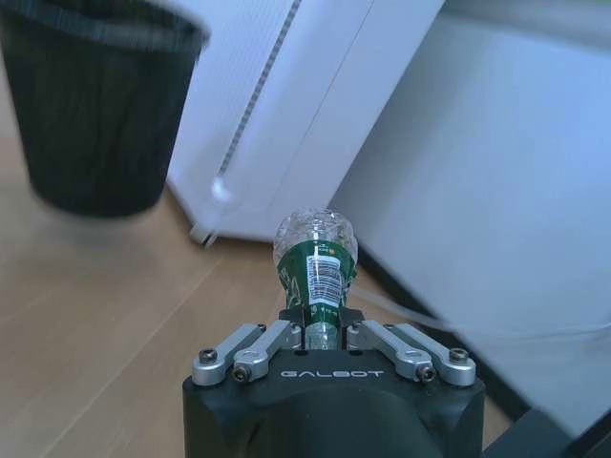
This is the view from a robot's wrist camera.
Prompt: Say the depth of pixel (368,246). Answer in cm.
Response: 105.4cm

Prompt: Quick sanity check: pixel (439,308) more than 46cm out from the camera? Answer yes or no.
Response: yes

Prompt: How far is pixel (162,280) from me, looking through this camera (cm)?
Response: 67.5cm

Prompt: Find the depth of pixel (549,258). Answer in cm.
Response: 74.8cm

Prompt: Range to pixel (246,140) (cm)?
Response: 68.5cm

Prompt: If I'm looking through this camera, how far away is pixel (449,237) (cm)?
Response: 89.5cm

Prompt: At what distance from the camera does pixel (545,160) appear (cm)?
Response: 75.3cm

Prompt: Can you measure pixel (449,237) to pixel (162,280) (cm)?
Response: 65.0cm

